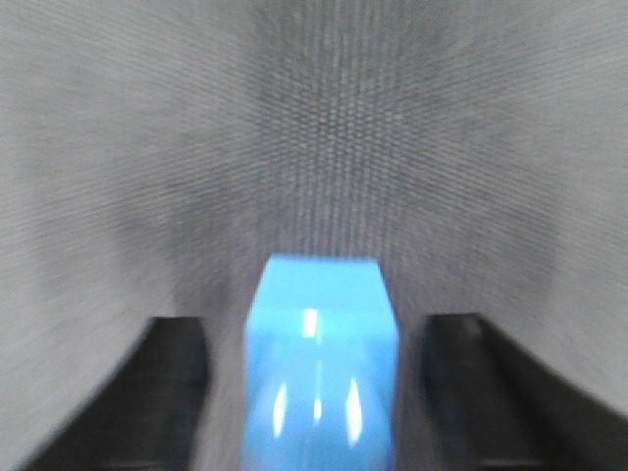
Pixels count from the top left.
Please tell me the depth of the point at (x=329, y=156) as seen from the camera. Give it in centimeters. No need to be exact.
About 12 cm from the camera.
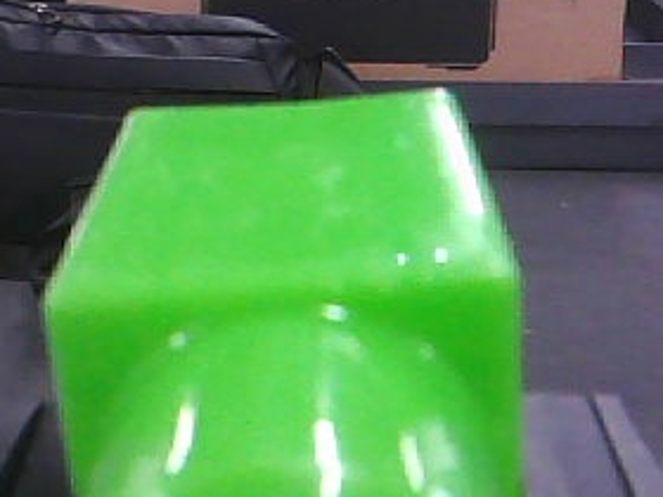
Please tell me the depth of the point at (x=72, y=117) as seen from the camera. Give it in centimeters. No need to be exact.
About 78 cm from the camera.
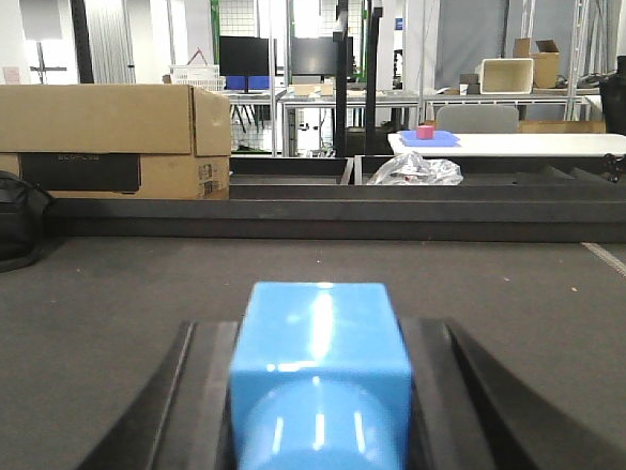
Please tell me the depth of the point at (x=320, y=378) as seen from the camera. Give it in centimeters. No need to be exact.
About 9 cm from the camera.
